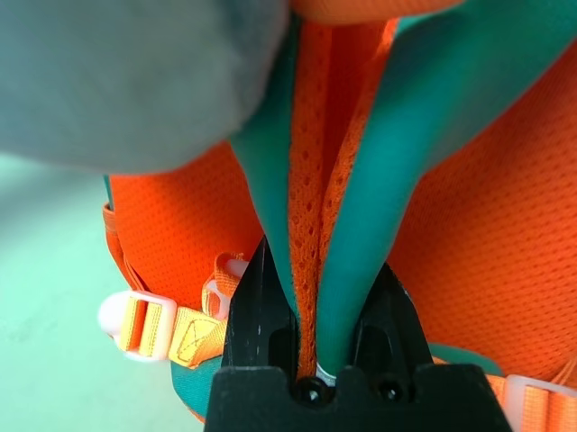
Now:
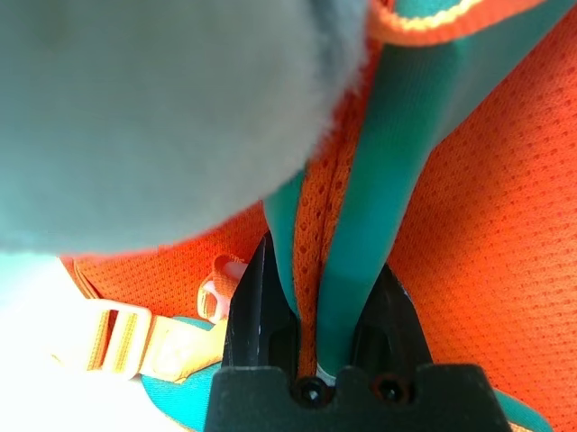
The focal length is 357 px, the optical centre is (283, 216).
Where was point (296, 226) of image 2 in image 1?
moved
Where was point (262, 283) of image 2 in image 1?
on the gripper
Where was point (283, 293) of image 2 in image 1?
on the gripper
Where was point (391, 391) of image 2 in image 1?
on the gripper
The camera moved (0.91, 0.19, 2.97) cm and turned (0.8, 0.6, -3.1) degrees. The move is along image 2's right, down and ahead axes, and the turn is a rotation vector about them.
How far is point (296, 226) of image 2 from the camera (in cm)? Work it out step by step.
Match in image 1: it moved, so can't triangulate
Depth by eye ≈ 7.4 cm
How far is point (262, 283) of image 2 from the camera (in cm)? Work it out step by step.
Match in image 1: it moves with the camera, so can't triangulate
Depth by eye ≈ 8.8 cm
